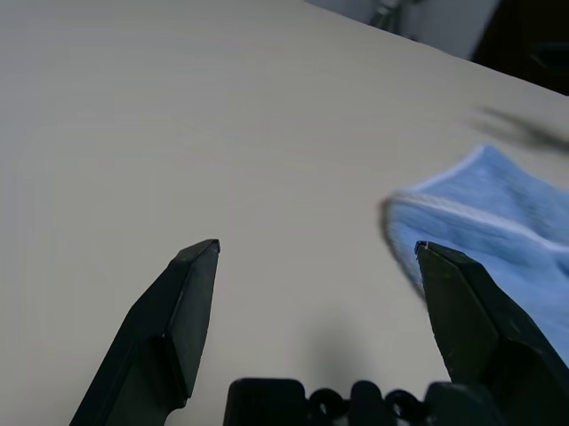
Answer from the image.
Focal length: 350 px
depth from camera for the spot at pixel x=498, y=321
[A] 7.5 cm [B] 34.3 cm [C] 16.0 cm [D] 73.1 cm
=> A
Kindly provide the distance between the spot at pixel x=173, y=338 and the spot at pixel x=498, y=321.
[A] 11.2 cm [B] 7.0 cm
=> B
I'm trying to figure out if the spot at pixel x=201, y=293 or the spot at pixel x=555, y=359 is closer to the camera. Which?
[A] the spot at pixel x=201, y=293 [B] the spot at pixel x=555, y=359
=> B
Find the distance between the spot at pixel x=201, y=293 and the spot at pixel x=179, y=267. I need it in cm.
=> 1.1 cm
How far is the spot at pixel x=521, y=321 to the spot at pixel x=555, y=359, in cm?
=> 1.0 cm
is the spot at pixel x=173, y=338 further away than 3.9 cm from cam
[A] Yes [B] No
=> A
What's the camera depth reading for the spot at pixel x=179, y=267?
[A] 9.2 cm [B] 1.1 cm [C] 2.2 cm [D] 4.5 cm
=> A
